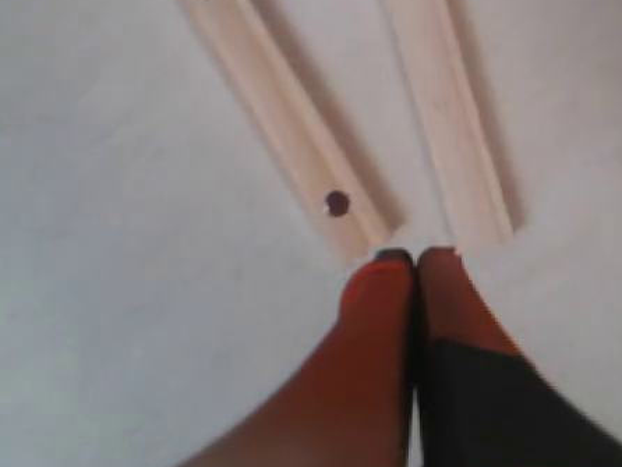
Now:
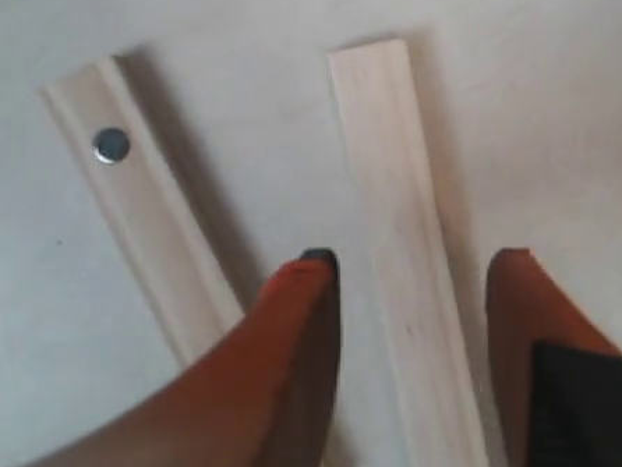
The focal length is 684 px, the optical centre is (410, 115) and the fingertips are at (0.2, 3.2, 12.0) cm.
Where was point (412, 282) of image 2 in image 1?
[435, 72]
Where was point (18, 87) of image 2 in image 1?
out of view
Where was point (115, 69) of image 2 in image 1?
out of view
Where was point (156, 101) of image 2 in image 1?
out of view
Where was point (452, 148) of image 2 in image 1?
out of view
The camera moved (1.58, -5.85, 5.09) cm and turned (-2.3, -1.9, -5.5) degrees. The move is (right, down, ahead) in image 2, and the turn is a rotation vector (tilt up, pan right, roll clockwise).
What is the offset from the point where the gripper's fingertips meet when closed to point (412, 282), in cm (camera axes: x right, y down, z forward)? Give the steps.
In image 1: (435, 72)
Lens distortion: small
Corrected for the turn = (435, 72) rotated by (2.3, 1.9, 5.5) degrees = (463, 48)
Disparity in y = 48 - 282 = -234 px
Pixels from centre = 48 - 115 = -67 px
Depth = (focal length * move down - pixels from centre * move ahead) / disparity = (684 * (-5.85) - (-67) * 5.09) / (-234) = (-4001.4 - (-341.03)) / (-234) = -3660.37 / (-234) = 15.6 cm
Right of the camera = (x - centre x) * depth / focal length = (412 - 410) * 15.6 / 684 = 0.0 cm
Down from the camera = (y - centre y) * depth / focal length = (282 - 115) * 15.6 / 684 = 3.8 cm
From the fingertips = (right, down, depth) - fingertips = (0.0, 3.8, 15.6) - (0.2, 3.2, 12.0) = (-0.2, 0.6, 3.6) cm
Between the fingers? no
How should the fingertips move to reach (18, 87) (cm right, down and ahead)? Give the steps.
In image 1: out of view, so can't triangulate
Depth by eye ≈ 15.1 cm
Right of the camera ≈ -8.5 cm
Down from the camera ≈ -0.6 cm
From the fingertips = (right, down, depth) - fingertips = (-8.5, -0.6, 15.1) - (0.2, 3.2, 12.0) = (-8.7, -3.8, 3.1) cm
Between the fingers? no
